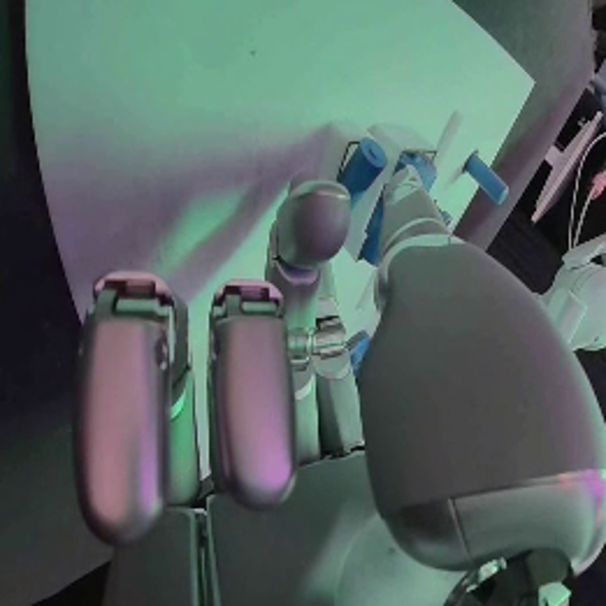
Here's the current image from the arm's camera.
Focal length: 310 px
**How far away does the spot at pixel (556,73) sit from the point where this was shot in cm?**
approx. 26.4 cm

**What's nearer the camera in this picture, the spot at pixel (166,110) or the spot at pixel (458,98)?**
the spot at pixel (166,110)

**Work out how far the spot at pixel (147,196) is from the camera's viewpoint. Answer in cm.**
approx. 10.0 cm

**What depth would a depth sensor at the camera report for the spot at pixel (96,244) in cm?**
approx. 9.8 cm

**Depth estimate for the spot at pixel (309,31), please. Answer in cm.**
approx. 9.5 cm

**The spot at pixel (140,219) — depth in cm?**
approx. 10.4 cm

